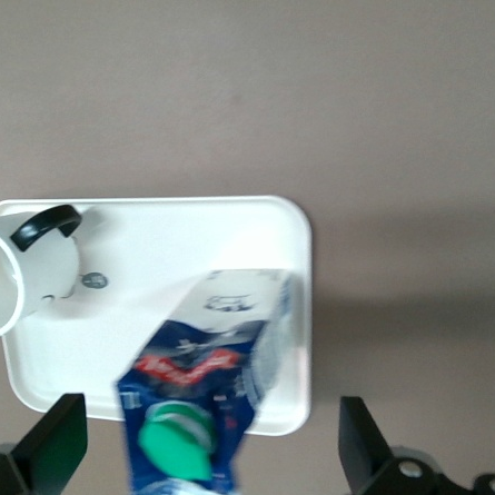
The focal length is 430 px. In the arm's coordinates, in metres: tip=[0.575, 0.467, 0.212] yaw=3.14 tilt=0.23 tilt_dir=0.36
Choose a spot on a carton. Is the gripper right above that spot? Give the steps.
Carton: pixel (203, 394)
Going straight down, the gripper lands at: (272, 296)
Gap right in the picture ≈ -0.015 m
Gap up in the picture ≈ -0.012 m
Picture right, in the arm's axes = (cos(yaw), sin(yaw)) = (cos(3.14), sin(3.14)) = (-1.000, 0.002)
Picture up, in the arm's axes = (-sin(yaw), cos(yaw)) = (-0.002, -1.000)
Move = gap right × picture right + gap up × picture up = -0.015 × (-1.000, 0.002) + (-0.012) × (-0.002, -1.000) = (0.015, 0.012) m
Target = tip + move = (0.575, 0.467) + (0.015, 0.012) = (0.590, 0.479) m
Distance to move = √(0.015² + 0.012²) = 0.019 m
Lined up (within 0.02 m)? 0.019 < 0.02, so yes
